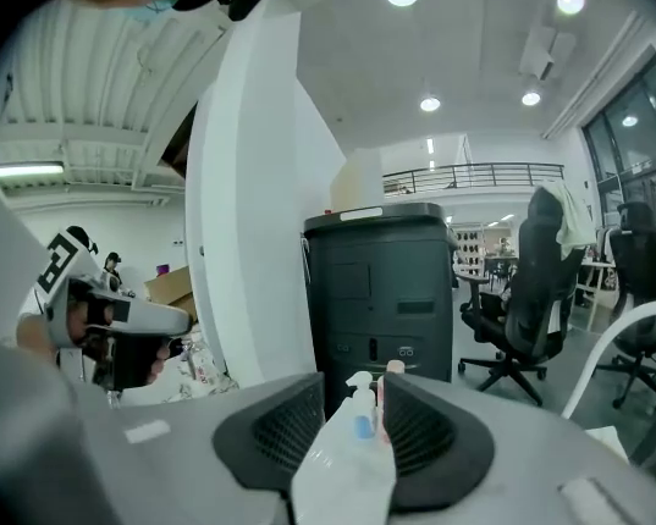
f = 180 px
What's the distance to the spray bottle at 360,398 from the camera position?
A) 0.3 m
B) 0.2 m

A

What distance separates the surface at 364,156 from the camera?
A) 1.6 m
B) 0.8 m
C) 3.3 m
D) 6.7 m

A

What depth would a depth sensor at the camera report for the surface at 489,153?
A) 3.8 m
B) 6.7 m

A

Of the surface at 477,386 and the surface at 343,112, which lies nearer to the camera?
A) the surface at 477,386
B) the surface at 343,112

A

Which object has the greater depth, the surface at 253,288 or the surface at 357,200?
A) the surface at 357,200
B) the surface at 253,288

A

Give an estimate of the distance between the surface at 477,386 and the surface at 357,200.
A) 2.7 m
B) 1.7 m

B

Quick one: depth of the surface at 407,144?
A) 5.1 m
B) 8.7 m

A

